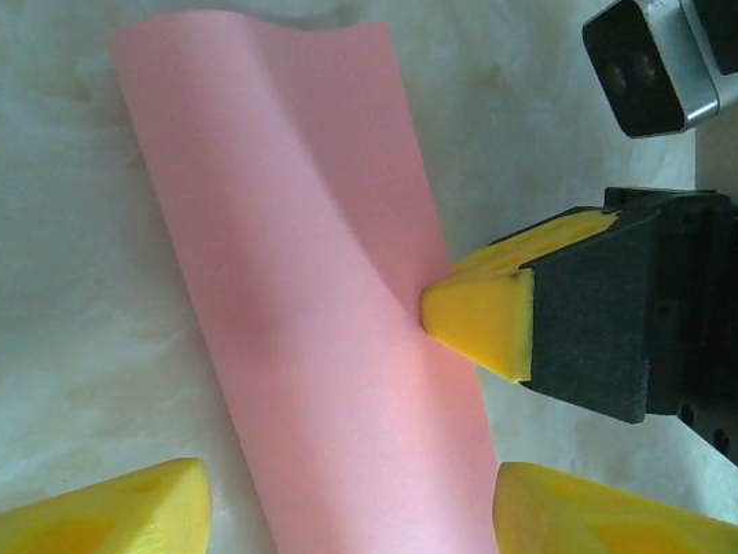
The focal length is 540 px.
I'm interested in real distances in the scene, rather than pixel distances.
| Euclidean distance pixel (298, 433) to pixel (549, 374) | 0.07 m |
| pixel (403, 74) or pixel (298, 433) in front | Pixel (298, 433) |
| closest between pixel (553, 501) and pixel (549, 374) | Pixel (553, 501) |
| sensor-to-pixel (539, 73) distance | 0.23 m |
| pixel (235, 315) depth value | 0.15 m |
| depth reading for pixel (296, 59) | 0.16 m |
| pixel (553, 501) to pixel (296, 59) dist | 0.13 m |
